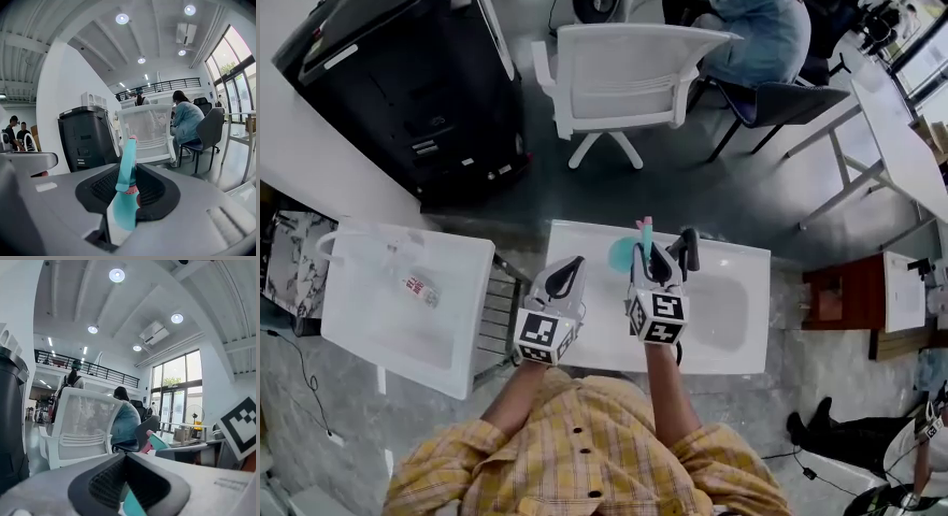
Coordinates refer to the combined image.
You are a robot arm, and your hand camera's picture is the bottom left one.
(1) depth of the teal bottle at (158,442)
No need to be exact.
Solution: The camera is 19 cm from the teal bottle at (158,442).
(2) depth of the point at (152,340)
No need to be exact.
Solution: The camera is 523 cm from the point at (152,340).
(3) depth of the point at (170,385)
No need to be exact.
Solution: The camera is 504 cm from the point at (170,385).
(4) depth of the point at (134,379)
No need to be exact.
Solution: The camera is 676 cm from the point at (134,379).
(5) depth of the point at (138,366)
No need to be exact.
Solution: The camera is 686 cm from the point at (138,366).
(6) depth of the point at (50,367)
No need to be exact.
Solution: The camera is 435 cm from the point at (50,367).
